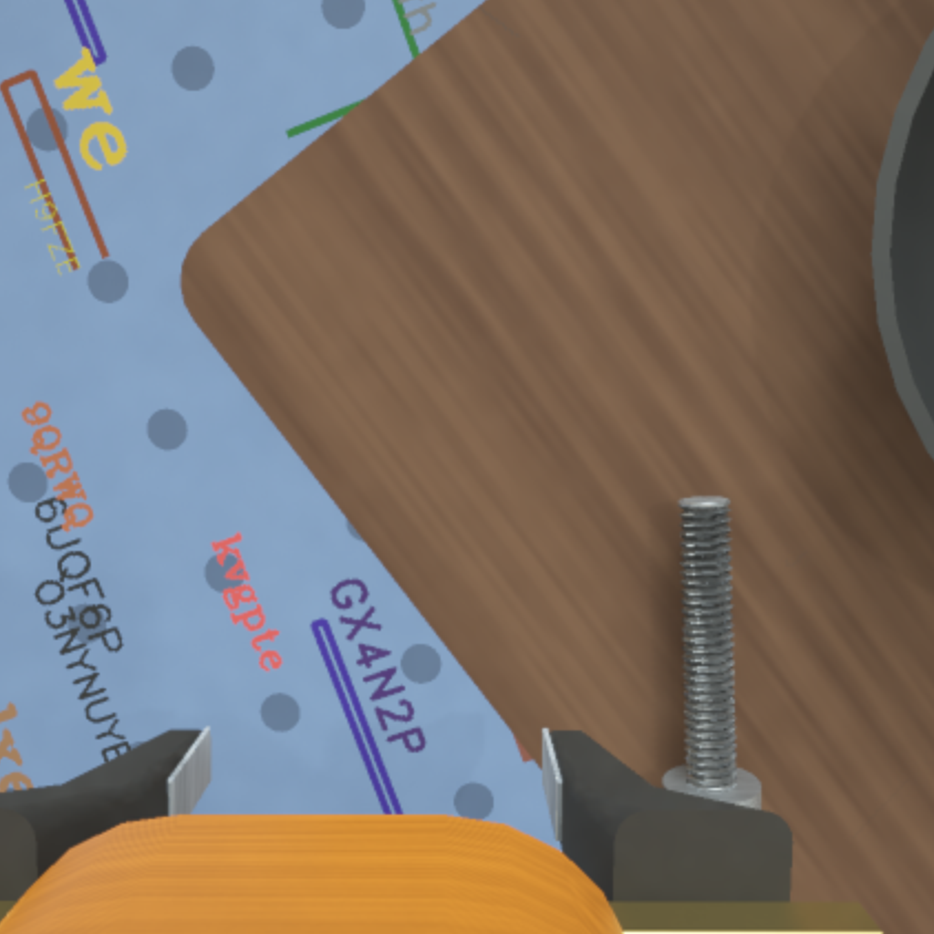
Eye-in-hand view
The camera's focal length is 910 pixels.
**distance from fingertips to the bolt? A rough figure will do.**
7 centimeters.

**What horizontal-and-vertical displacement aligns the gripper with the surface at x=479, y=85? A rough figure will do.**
2 centimeters right and 12 centimeters up.

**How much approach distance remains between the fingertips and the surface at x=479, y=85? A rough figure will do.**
4 centimeters.

